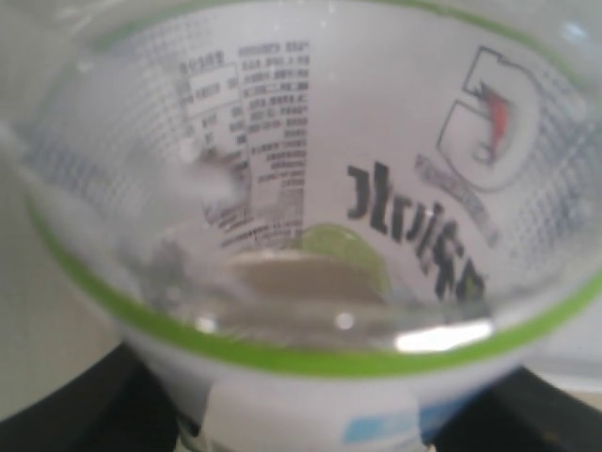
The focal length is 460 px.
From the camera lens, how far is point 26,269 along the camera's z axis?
7.29 inches

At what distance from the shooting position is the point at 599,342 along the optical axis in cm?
22.0

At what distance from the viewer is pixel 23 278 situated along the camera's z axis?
18.3 centimetres

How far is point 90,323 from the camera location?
0.178 m

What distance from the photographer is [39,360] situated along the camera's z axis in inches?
6.55

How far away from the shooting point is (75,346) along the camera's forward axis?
172mm

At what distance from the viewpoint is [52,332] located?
0.173 meters

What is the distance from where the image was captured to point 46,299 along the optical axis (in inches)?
7.08

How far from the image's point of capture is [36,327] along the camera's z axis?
17.3 cm
